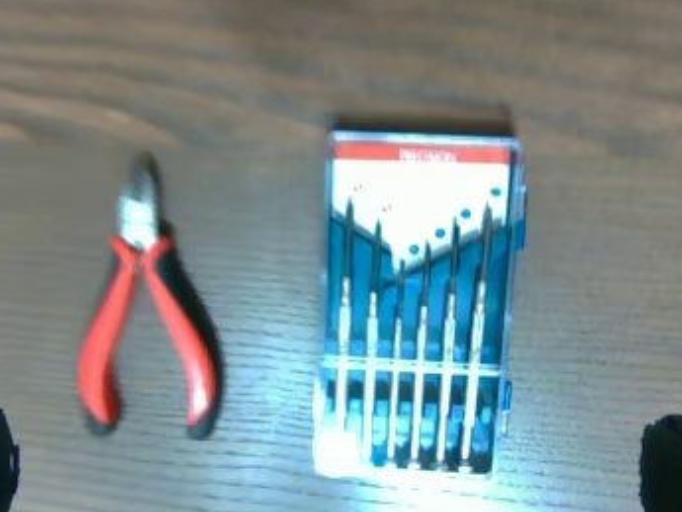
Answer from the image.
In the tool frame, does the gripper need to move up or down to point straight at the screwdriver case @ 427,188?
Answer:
Move the gripper down.
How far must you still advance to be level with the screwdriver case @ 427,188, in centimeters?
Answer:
Approximately 14.7 centimeters.
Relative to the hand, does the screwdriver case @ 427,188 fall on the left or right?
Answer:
Right for the screwdriver case @ 427,188.
